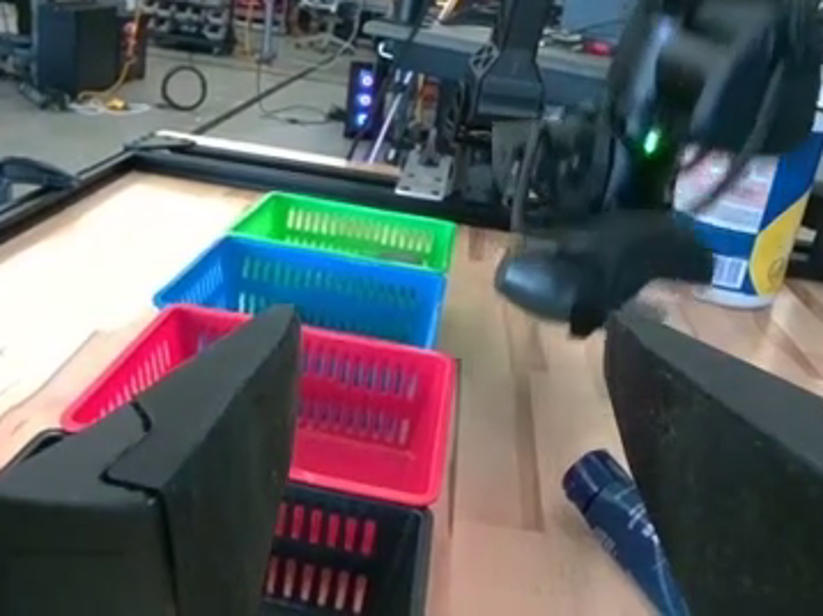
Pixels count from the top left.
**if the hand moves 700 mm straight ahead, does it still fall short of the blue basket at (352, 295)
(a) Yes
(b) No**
b

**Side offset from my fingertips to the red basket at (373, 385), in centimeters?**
1.8 cm left.

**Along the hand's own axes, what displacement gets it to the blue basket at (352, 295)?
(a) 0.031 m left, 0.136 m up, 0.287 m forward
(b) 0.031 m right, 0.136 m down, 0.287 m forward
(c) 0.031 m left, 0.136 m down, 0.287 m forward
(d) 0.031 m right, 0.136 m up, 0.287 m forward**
c

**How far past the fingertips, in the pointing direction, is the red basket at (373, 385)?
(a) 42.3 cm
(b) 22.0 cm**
b

